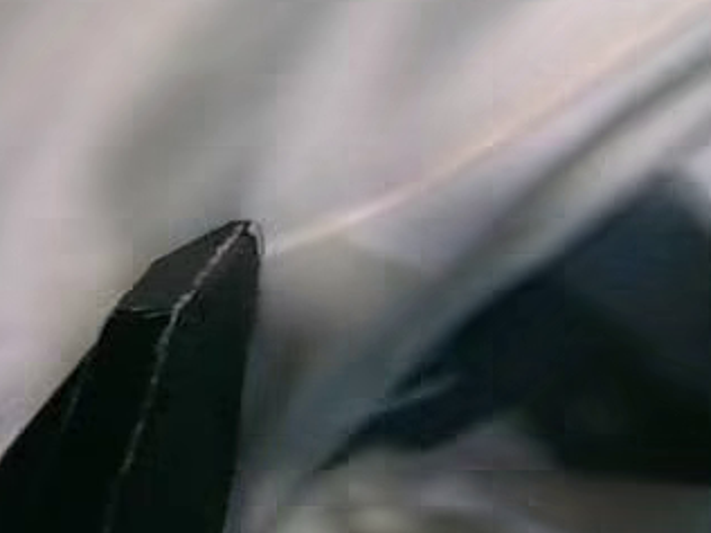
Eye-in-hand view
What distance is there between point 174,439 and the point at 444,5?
About 5.9cm.
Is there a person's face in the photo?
No, there isn't.
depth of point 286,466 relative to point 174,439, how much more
About 3.5cm.
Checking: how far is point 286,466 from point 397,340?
About 2.1cm.
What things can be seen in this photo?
A dark gripper finger, a blurry pale surface that looks like folded fabric, and a dark navy shape on the right.
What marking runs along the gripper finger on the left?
A thin, uneven pale line
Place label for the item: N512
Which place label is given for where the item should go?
The item should go to the place labelled N512.
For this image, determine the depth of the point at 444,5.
About 10.6cm.
